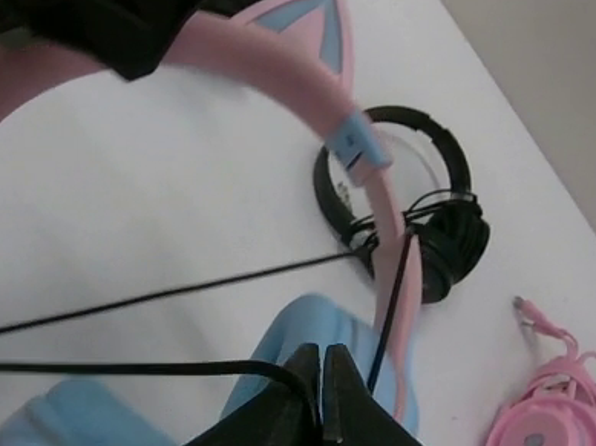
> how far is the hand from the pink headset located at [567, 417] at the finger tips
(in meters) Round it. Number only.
0.36
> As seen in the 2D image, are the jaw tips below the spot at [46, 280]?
yes
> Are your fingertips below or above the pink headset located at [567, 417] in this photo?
above
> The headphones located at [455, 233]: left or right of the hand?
right
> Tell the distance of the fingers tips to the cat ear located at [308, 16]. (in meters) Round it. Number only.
0.15
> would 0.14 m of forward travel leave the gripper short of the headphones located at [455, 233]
yes
